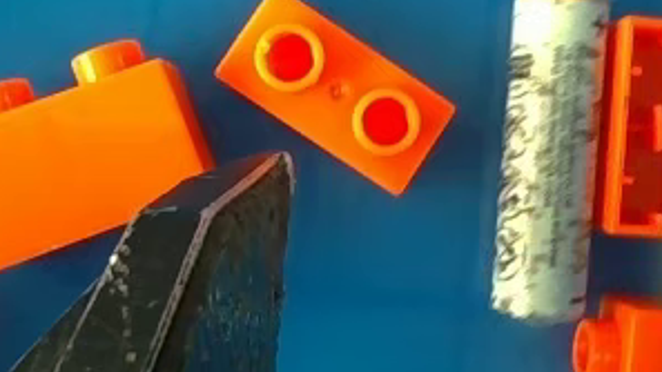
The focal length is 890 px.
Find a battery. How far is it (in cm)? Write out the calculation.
Position in the image: (560, 18)
Edges: (501, 150), (592, 157)
Span in the image = √((592 − 501)² + (157 − 150)²) = 91 px
Real span ≈ 1.3 cm
Depth = focal length × real span ÷ span in the image = 890 × 1.3 ÷ 91 = 12.7 cm
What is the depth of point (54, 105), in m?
0.113
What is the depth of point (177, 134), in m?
0.114
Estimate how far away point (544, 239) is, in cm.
12.6
